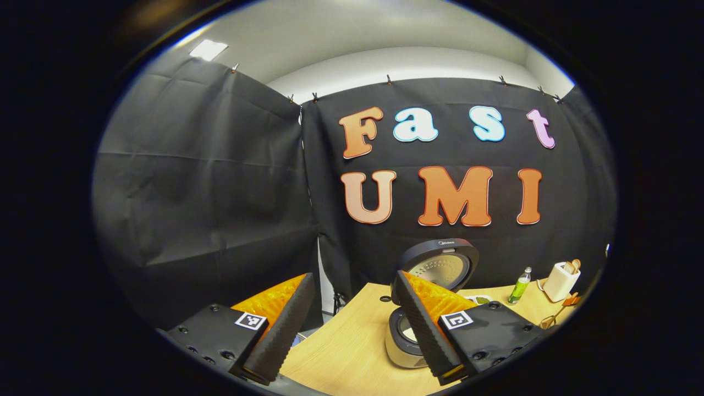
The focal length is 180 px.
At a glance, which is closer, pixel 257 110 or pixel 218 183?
pixel 218 183

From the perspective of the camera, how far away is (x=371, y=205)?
37.44 inches

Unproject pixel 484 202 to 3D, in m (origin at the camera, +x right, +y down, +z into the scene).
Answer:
(0.621, 0.008, 0.661)

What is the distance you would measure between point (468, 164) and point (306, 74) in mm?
1484

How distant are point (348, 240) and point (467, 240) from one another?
28.25 inches

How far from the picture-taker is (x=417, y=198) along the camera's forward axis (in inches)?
32.15

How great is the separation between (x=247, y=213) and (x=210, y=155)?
0.334 meters

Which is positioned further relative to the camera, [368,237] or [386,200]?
[368,237]

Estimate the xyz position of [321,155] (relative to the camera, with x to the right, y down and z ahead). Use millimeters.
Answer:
(-200, -337, 1094)

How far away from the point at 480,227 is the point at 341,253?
869mm

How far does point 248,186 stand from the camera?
70.6 cm

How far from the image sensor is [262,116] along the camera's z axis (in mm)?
790

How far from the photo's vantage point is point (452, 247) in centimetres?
32.9

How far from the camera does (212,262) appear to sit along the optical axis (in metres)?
0.476

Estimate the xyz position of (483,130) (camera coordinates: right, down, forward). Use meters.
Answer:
(0.663, -0.410, 0.639)

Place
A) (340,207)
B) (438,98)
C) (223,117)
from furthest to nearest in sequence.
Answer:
(340,207) → (438,98) → (223,117)

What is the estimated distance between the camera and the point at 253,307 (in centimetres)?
7.9

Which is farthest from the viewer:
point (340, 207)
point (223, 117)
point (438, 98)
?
point (340, 207)

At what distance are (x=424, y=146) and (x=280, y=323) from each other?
2.993 ft

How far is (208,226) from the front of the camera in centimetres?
50.2

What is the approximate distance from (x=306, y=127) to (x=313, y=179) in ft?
1.430

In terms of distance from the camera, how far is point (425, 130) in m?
0.783

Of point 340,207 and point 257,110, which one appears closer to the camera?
point 257,110
